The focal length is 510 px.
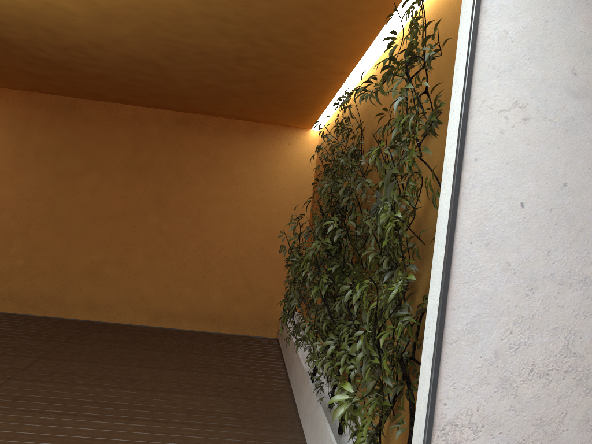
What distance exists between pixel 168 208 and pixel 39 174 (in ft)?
5.83

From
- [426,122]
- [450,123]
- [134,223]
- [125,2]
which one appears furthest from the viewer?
[134,223]

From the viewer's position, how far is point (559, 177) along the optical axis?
1636 mm

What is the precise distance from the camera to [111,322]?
7.05 metres

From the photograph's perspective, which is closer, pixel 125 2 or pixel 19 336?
pixel 125 2

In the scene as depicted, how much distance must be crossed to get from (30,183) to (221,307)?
307cm

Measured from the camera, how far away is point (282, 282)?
7274mm

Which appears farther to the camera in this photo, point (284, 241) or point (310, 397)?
point (284, 241)

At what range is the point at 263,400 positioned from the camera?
4.62m

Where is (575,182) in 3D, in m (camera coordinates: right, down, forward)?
(0.90, -0.12, 1.64)

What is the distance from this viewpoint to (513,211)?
1.62 m

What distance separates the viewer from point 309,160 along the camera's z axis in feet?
24.0

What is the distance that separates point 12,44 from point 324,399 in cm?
431

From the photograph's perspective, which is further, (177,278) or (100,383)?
(177,278)

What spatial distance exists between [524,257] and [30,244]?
6.85m

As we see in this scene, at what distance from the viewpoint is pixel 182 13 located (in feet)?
11.8

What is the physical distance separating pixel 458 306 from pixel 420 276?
95cm

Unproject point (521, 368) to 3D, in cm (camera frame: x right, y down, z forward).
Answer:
(71, 46, 162)

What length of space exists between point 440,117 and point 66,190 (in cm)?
589

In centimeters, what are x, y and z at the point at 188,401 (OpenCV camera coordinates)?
(-91, 153, 437)

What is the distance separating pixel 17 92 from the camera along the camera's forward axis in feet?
22.7

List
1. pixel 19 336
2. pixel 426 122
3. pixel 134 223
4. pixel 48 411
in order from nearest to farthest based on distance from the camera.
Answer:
pixel 426 122, pixel 48 411, pixel 19 336, pixel 134 223

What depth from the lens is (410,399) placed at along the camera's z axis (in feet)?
7.00
